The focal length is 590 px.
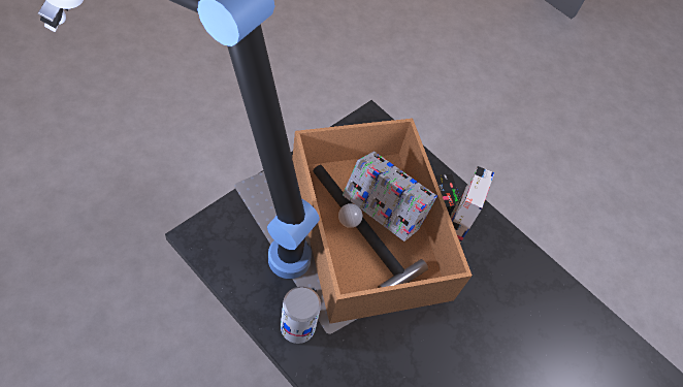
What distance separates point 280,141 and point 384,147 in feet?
1.582

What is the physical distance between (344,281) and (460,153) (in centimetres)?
148.7

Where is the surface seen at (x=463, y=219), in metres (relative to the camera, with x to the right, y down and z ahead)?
(0.239, 0.050, 1.154)

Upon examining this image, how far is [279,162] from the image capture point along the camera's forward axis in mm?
924

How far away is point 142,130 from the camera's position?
7.861 ft

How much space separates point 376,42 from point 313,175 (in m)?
1.687

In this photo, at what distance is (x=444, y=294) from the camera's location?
45.26 inches

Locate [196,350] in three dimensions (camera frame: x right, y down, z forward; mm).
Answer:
(-479, 518, 1944)

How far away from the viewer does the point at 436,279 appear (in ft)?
3.552

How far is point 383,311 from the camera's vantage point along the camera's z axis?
114.7cm

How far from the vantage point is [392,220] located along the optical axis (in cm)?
117.8

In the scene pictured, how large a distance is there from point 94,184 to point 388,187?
1486 millimetres

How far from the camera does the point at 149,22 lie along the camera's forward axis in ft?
8.947

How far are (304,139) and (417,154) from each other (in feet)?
0.792

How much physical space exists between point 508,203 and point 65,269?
1696 millimetres

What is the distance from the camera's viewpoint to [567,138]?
266.3 centimetres

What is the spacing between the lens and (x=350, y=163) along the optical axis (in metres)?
1.346

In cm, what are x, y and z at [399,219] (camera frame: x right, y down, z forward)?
(11.5, 5.1, 116.7)
